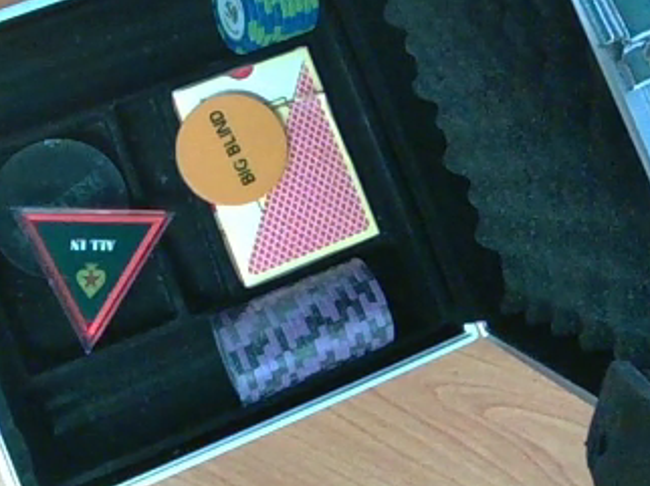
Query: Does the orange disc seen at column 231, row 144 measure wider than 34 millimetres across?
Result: yep
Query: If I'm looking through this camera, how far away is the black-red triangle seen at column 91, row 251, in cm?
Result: 34.1 centimetres
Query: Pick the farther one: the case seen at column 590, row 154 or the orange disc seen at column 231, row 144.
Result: the orange disc
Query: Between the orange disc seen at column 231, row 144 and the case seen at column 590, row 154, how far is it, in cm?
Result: 16.6 centimetres
